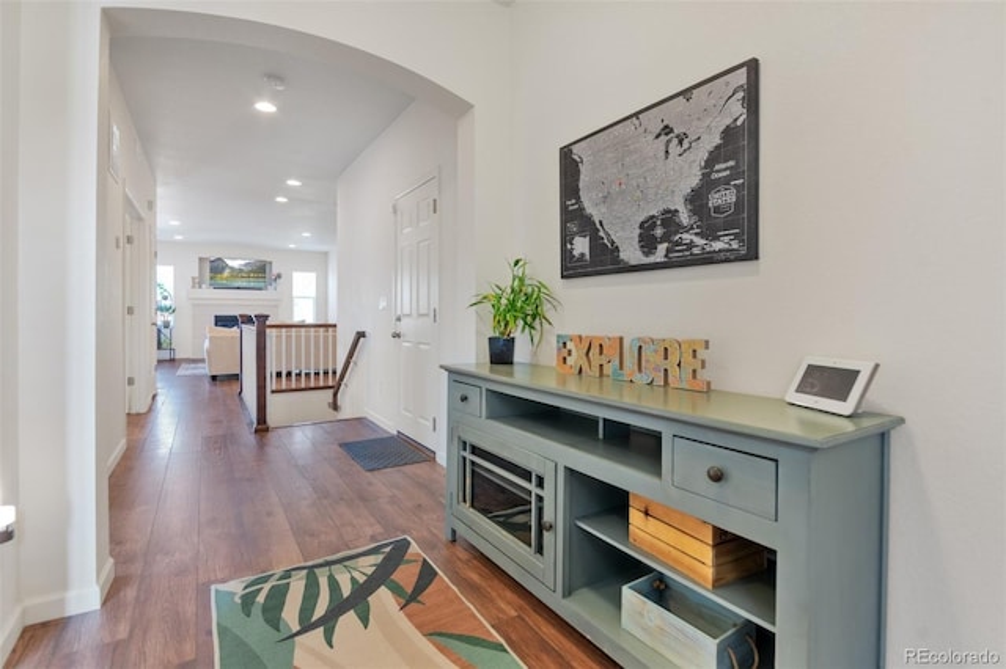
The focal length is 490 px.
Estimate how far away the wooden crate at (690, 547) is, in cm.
134.3
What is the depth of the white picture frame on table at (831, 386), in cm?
129.1
